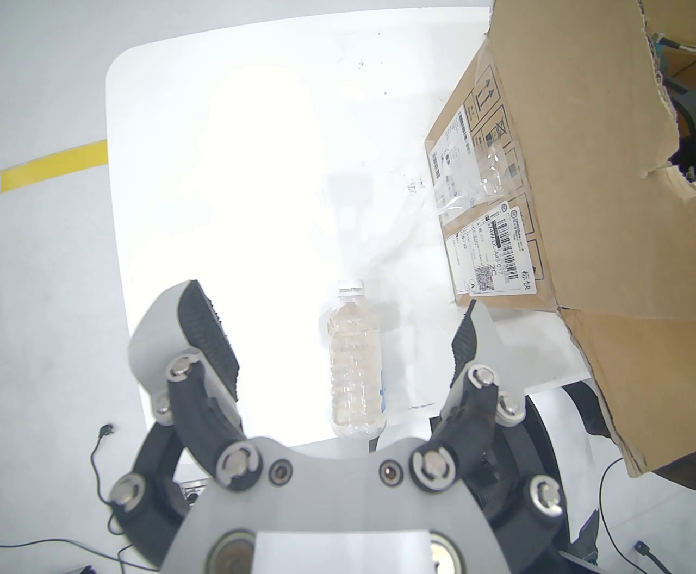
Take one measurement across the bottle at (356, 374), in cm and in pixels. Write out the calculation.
Actual size ≈ 17.5 cm
Opposite edges: (352, 280), (359, 438)
Size in pixels = √((359 - 352)² + (438 - 280)²) = 158 px
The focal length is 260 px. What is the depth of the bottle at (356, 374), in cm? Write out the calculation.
Distance = focal length · actual size / size in pixels = 260 · 17.5 / 158 = 28.8 cm
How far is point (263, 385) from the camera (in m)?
0.337
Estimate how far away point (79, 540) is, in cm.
58.5
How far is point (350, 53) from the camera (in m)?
0.355
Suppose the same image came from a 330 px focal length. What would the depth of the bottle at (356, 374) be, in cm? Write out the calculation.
Distance = focal length · actual size / size in pixels = 330 · 17.5 / 158 = 36.6 cm
